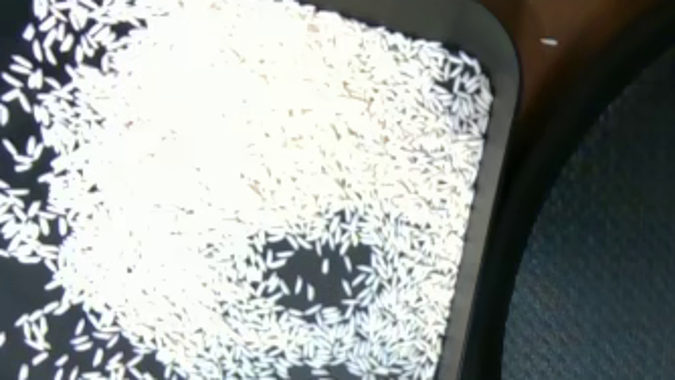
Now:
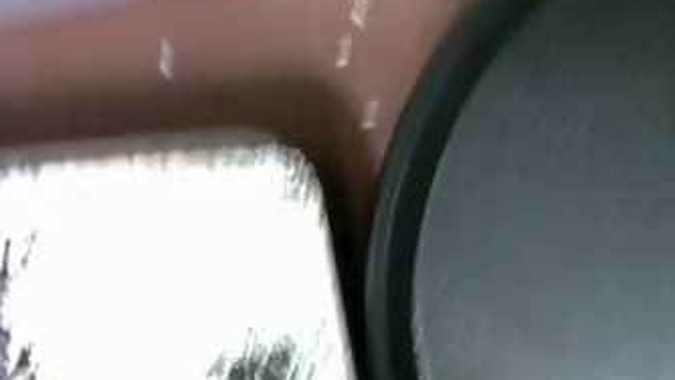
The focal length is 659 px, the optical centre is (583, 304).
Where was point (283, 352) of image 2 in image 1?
[367, 250]
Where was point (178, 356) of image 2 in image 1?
[241, 219]
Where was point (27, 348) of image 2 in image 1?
[55, 154]
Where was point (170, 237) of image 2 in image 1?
[292, 85]
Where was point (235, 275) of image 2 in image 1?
[348, 150]
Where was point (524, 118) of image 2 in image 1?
out of view
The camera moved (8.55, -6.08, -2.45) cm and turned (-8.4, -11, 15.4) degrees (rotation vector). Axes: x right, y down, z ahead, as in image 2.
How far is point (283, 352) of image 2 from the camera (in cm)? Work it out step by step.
Same point in image 1: (367, 250)
Lens distortion: small
With the camera's turn undone = (367, 250) rotated by (8.4, 11, -15.4) degrees = (478, 198)
Parallax in x = 478 - 283 = 195 px
Pixels from centre = 478 - 583 = -105 px
Depth = (focal length * move right - pixels from centre * move ahead) / parallax = (659 * 8.55 - (-105) * (-2.45)) / 195 = (5634.45 - 257.25) / 195 = 5377.2 / 195 = 27.6 cm
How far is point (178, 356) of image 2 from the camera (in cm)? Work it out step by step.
Same point in image 1: (241, 219)
Lens distortion: small
With the camera's turn undone = (241, 219) rotated by (8.4, 11, -15.4) degrees = (361, 203)
Parallax in x = 361 - 178 = 183 px
Pixels from centre = 361 - 583 = -222 px
Depth = (focal length * move right - pixels from centre * move ahead) / parallax = (659 * 8.55 - (-222) * (-2.45)) / 183 = (5634.45 - 543.9) / 183 = 5090.55 / 183 = 27.8 cm
